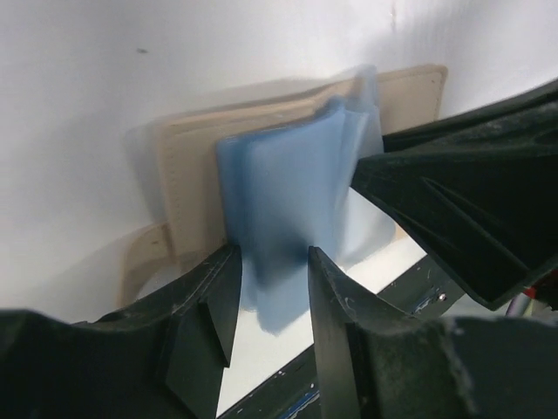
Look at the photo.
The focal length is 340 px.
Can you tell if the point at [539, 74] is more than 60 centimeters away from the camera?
nope
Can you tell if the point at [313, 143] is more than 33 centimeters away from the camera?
nope
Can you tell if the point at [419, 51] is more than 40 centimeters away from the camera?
nope
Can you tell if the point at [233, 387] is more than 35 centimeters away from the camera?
nope
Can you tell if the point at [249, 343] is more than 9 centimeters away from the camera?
yep
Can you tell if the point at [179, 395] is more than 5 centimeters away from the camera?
yep
